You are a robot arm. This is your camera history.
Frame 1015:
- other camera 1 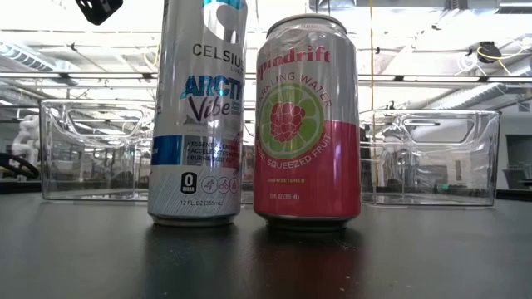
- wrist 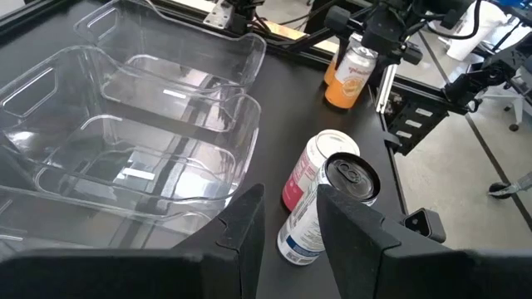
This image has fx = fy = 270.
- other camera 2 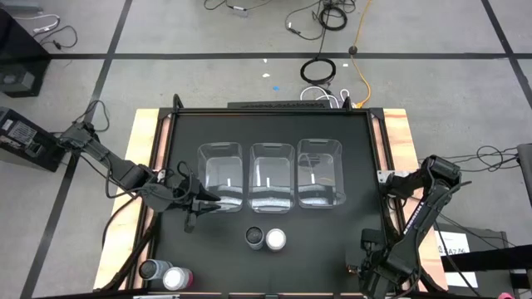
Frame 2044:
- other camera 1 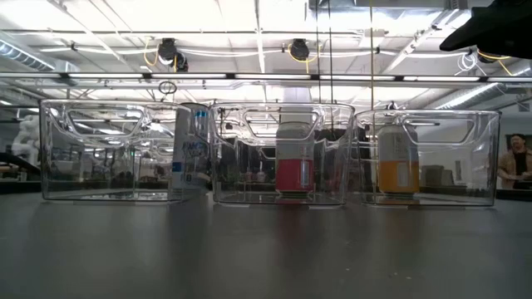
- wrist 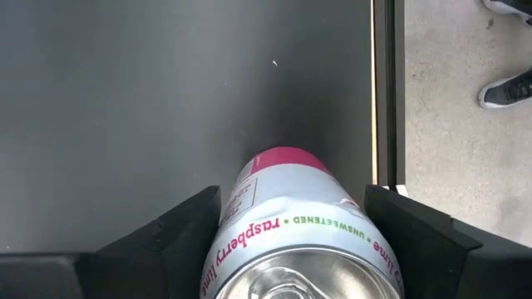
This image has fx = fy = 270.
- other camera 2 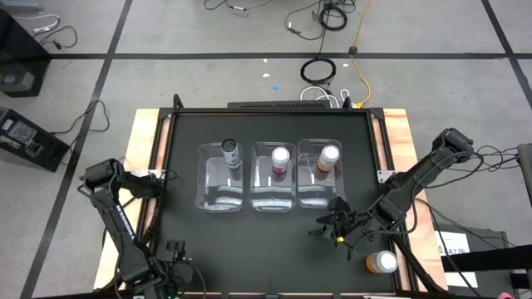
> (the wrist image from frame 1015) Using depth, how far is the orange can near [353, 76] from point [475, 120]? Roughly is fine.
2965 mm.
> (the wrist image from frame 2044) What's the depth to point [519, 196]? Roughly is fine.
1065 mm.
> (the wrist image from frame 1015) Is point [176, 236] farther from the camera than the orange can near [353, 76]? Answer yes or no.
No.
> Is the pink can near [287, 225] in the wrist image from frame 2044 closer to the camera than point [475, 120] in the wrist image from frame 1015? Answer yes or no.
Yes.
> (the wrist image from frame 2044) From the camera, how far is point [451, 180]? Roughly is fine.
1054 mm.
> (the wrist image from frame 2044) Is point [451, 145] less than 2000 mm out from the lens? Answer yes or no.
Yes.
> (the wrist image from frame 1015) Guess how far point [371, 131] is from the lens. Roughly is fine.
583 mm.
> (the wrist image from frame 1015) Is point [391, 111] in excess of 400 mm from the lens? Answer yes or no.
Yes.
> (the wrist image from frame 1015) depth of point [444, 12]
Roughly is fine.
406 mm.
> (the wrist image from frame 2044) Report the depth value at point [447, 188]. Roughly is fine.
1059 mm.
